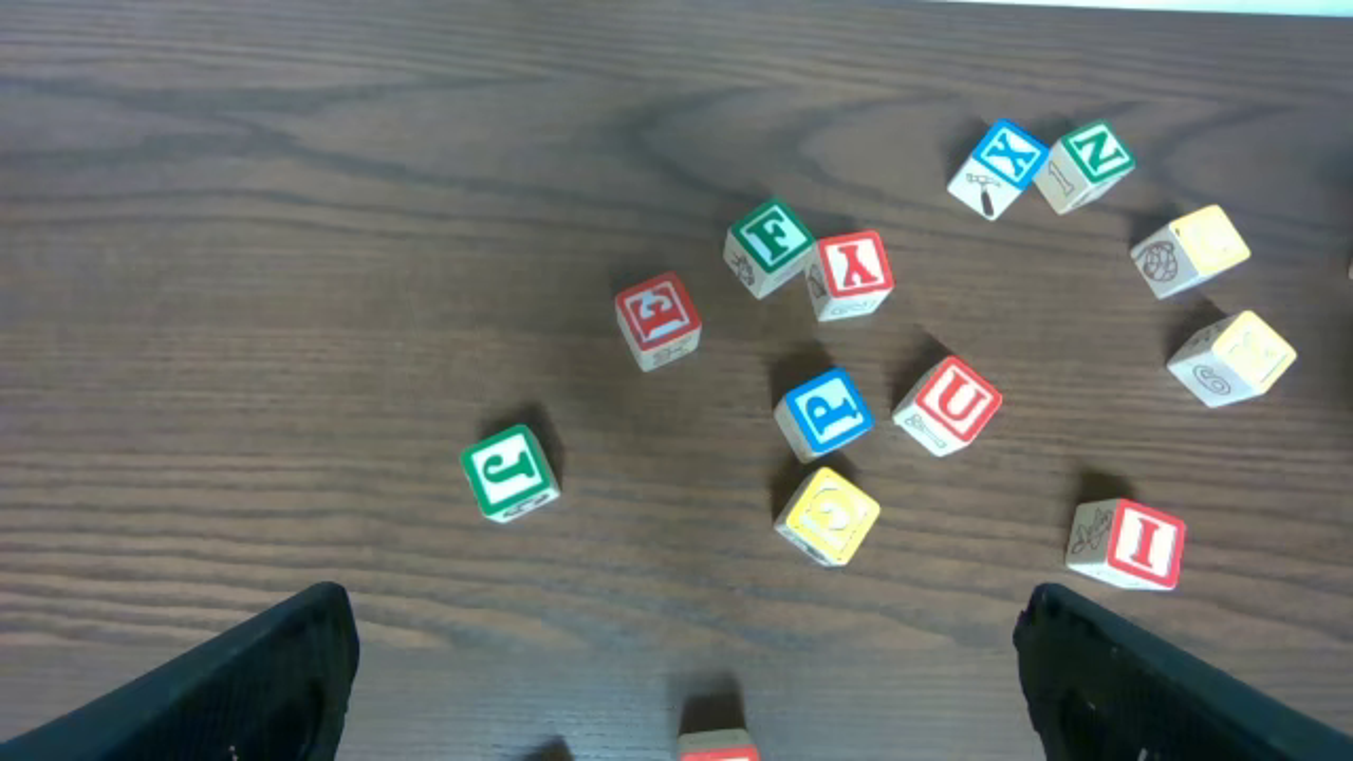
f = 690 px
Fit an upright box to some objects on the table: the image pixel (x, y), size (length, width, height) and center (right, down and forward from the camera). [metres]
1. green letter block: [508, 474]; [0.033, 0.031, 0.031]; [-0.069, 0.042, 0.296] m
2. red letter block: [1125, 544]; [0.036, 0.035, 0.030]; [0.193, 0.074, 0.297] m
3. blue letter block: [825, 413]; [0.034, 0.030, 0.031]; [0.063, 0.018, 0.308] m
4. red letter block: [950, 404]; [0.033, 0.033, 0.030]; [0.120, 0.013, 0.311] m
5. red letter block: [658, 320]; [0.033, 0.033, 0.031]; [-0.009, -0.024, 0.316] m
6. yellow letter block: [1239, 358]; [0.034, 0.033, 0.030]; [0.261, -0.009, 0.323] m
7. red letter block: [848, 275]; [0.033, 0.033, 0.030]; [0.080, -0.047, 0.326] m
8. green letter block: [766, 248]; [0.033, 0.033, 0.030]; [0.043, -0.060, 0.329] m
9. yellow letter block: [1203, 244]; [0.032, 0.032, 0.031]; [0.253, -0.062, 0.337] m
10. green letter block: [1087, 161]; [0.032, 0.032, 0.030]; [0.206, -0.106, 0.348] m

